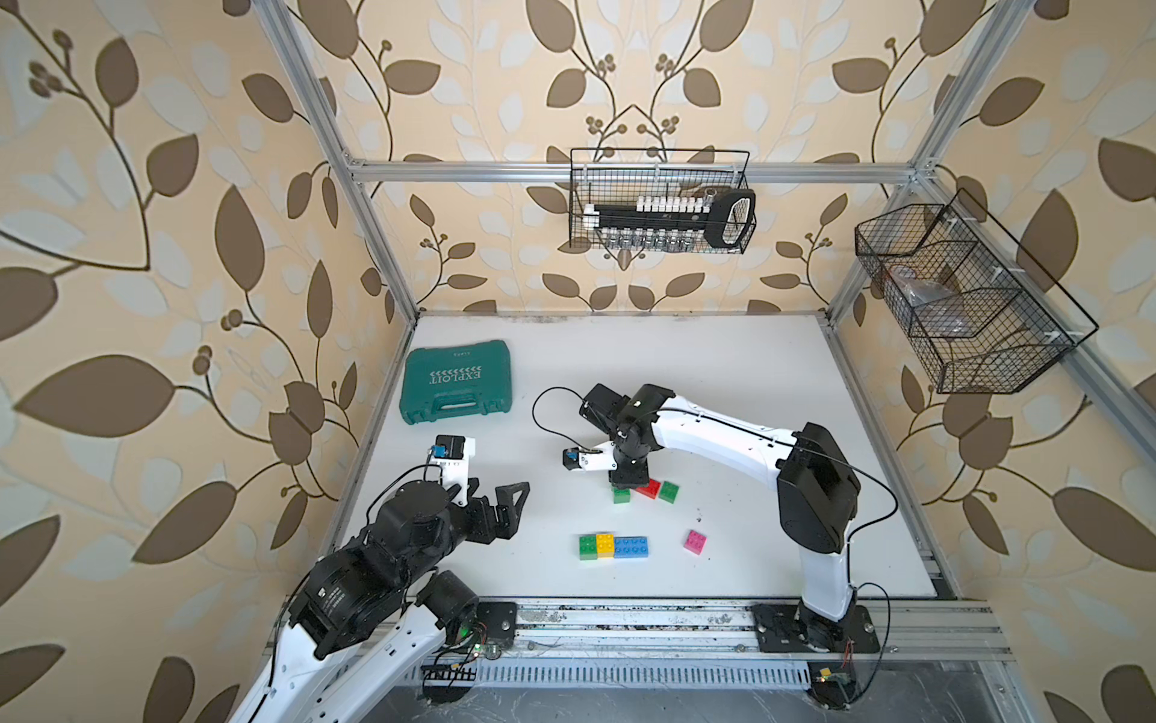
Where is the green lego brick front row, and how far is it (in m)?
(587, 544), 0.814 m
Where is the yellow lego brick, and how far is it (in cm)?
(605, 541), 81.6 cm
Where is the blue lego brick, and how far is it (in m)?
(623, 546), 0.830 m
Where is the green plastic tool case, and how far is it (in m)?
(475, 379), 1.032 m
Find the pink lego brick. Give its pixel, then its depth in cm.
(695, 542), 83.0 cm
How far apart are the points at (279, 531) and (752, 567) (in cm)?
84.7
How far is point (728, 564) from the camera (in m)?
0.834
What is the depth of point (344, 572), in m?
0.458
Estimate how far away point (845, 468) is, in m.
0.521
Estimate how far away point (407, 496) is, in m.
0.476
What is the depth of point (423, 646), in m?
0.611
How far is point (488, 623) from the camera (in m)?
0.754
